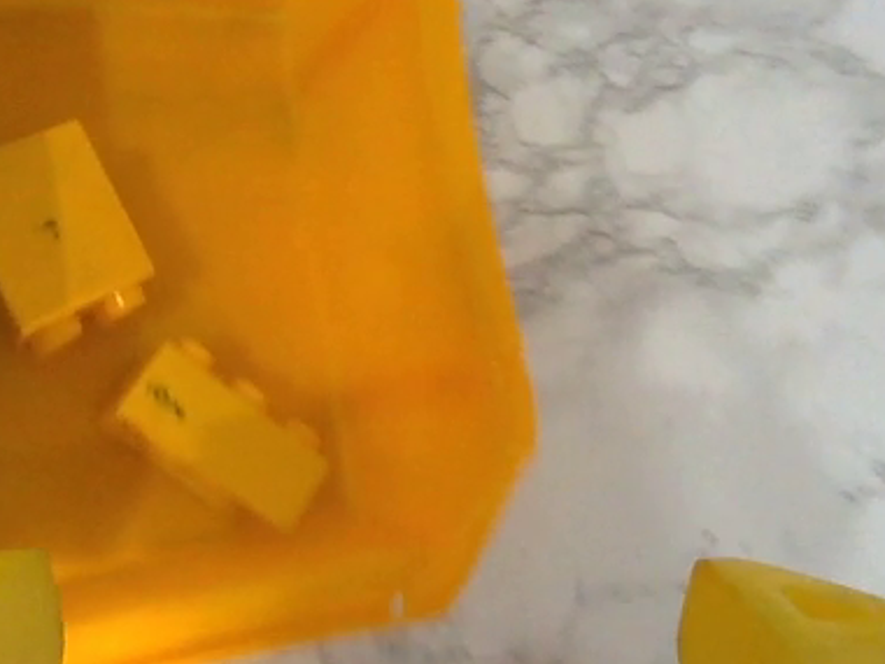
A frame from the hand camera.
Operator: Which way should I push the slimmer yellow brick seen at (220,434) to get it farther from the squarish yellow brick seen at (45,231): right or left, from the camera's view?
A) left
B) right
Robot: B)
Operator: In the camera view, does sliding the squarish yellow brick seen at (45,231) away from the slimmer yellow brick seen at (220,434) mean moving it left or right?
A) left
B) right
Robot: A)
